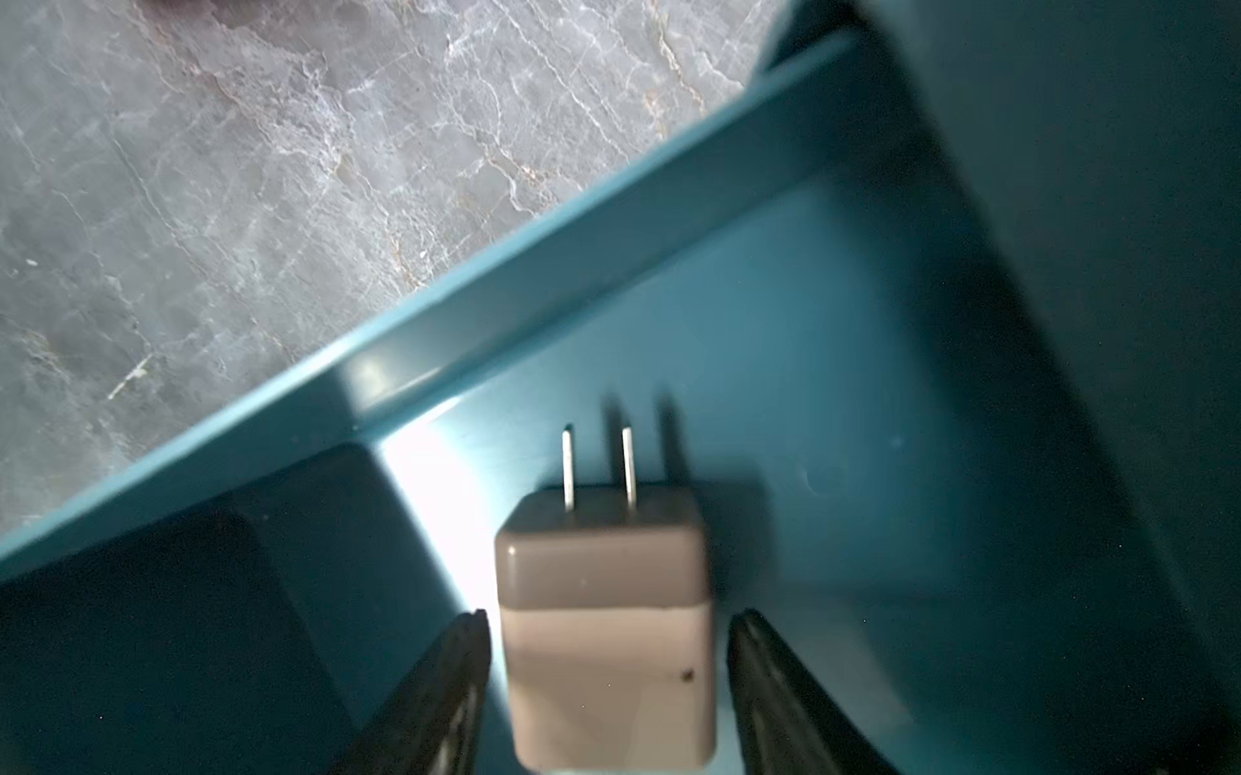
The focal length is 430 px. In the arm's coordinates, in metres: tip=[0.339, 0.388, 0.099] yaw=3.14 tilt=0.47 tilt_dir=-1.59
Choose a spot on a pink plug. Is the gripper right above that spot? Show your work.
Pink plug: at (605, 677)
Going straight down, the gripper lands at: (610, 631)
Offset right in the image ≈ -0.002 m
Offset up in the image ≈ 0.001 m
Image right, in the arm's axes = (cos(yaw), sin(yaw)) = (cos(3.14), sin(3.14)) = (-1.000, 0.002)
Image up, in the arm's axes = (-sin(yaw), cos(yaw)) = (-0.002, -1.000)
Move = offset right * image right + offset up * image up = -0.002 * (-1.000, 0.002) + 0.001 * (-0.002, -1.000) = (0.002, -0.001) m
Goal = tip + move = (0.339, 0.388) + (0.002, -0.001) = (0.341, 0.387) m
Distance to move = sqrt(0.002^2 + (-0.001)^2) = 0.002 m
Lined up (within 0.02 m)? 0.002 < 0.02, so yes
